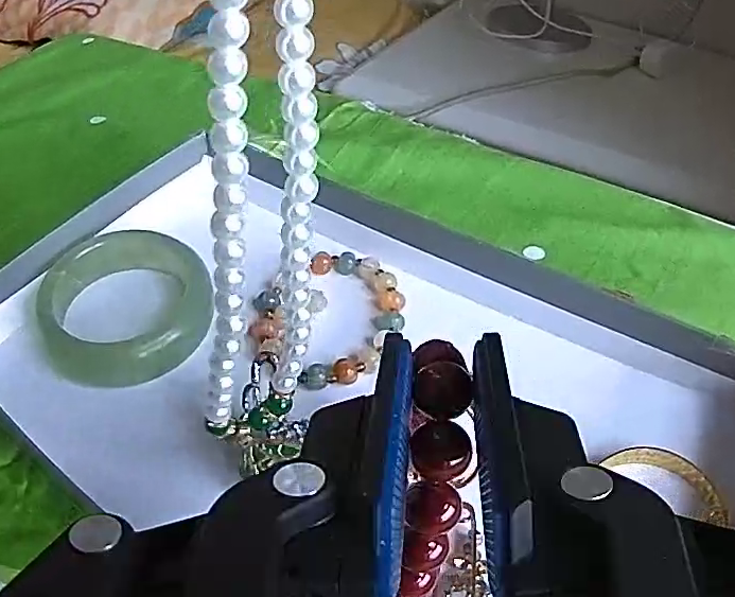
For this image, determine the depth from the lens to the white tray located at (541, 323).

approx. 10.3 inches

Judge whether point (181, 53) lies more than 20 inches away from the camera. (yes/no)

yes

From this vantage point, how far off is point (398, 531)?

approx. 3.1 inches

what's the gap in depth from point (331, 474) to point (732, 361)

approx. 5.6 inches

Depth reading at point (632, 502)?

approx. 2.8 inches

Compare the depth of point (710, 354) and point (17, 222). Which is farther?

point (17, 222)

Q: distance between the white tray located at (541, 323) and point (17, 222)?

approx. 10.5 inches

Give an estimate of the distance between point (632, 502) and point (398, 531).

approx. 1.1 inches

